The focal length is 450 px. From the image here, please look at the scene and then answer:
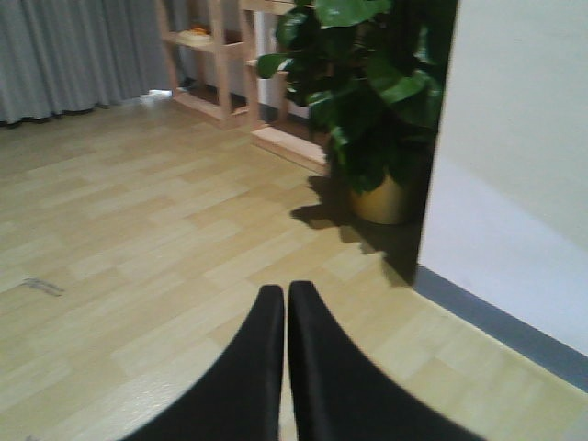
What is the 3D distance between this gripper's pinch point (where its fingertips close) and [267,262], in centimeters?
155.8

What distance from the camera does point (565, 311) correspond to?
116.2 centimetres

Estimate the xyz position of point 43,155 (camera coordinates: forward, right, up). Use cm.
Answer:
(249.3, -130.3, 25.2)

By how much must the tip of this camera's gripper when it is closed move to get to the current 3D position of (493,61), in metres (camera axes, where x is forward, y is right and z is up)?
(0.955, 0.492, 0.361)

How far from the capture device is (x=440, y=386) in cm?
120.8

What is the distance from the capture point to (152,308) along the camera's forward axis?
1457 mm

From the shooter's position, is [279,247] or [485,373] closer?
[485,373]

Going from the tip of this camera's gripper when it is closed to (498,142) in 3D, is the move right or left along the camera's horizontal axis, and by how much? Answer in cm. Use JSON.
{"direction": "right", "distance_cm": 53.2}

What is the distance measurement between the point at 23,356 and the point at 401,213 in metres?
1.369

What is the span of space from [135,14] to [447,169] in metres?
2.603

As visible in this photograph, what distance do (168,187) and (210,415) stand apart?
2167 mm

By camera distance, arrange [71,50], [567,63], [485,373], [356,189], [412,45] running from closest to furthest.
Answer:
[567,63] < [485,373] < [412,45] < [356,189] < [71,50]

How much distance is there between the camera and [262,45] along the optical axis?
2.552m

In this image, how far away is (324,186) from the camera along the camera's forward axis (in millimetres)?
2170

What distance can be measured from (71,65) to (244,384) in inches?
128.83

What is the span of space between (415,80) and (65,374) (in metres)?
1.268

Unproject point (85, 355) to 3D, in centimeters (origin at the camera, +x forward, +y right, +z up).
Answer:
(129.1, -55.5, -43.0)

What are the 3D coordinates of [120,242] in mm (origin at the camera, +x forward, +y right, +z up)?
(1778, -633, -156)

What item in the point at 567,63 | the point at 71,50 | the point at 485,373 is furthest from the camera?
the point at 71,50

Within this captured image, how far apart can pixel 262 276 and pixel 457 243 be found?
2.136ft

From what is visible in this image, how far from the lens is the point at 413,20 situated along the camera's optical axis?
1.460m

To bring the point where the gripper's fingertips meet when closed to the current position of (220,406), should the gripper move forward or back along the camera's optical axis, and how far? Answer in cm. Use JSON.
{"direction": "back", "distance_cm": 5.4}

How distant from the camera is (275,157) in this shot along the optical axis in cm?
247.6

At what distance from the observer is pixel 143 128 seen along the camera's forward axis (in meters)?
2.851

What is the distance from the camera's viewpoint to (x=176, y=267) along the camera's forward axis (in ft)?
5.370

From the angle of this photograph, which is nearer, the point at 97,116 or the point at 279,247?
the point at 279,247
